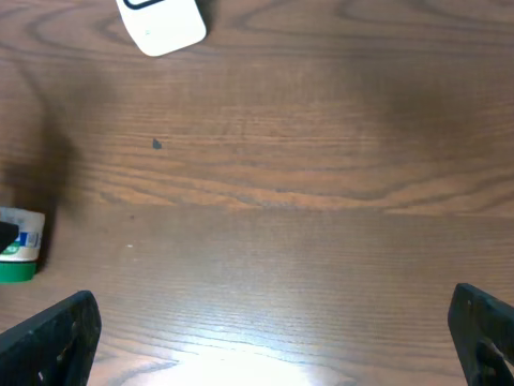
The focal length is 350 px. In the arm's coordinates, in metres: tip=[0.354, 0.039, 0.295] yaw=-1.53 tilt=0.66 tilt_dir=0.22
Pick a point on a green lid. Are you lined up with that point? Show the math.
Green lid: at (5, 272)
Going straight down, the gripper lands at: (305, 280)
Gap right in the picture ≈ -0.334 m
Gap up in the picture ≈ 0.005 m
Picture right, in the arm's axes = (cos(yaw), sin(yaw)) = (cos(-1.53), sin(-1.53)) = (0.041, -0.999)
Picture up, in the arm's axes = (-sin(yaw), cos(yaw)) = (0.999, 0.041)
Move = gap right × picture right + gap up × picture up = -0.334 × (0.041, -0.999) + 0.005 × (0.999, 0.041) = (-0.009, 0.334) m
New position = tip + move = (0.354, 0.039) + (-0.009, 0.334) = (0.345, 0.373) m
Length of the move = √((-0.009)² + 0.334²) = 0.334 m
Lined up (within 0.02 m)? 0.334 ≥ 0.02, so no
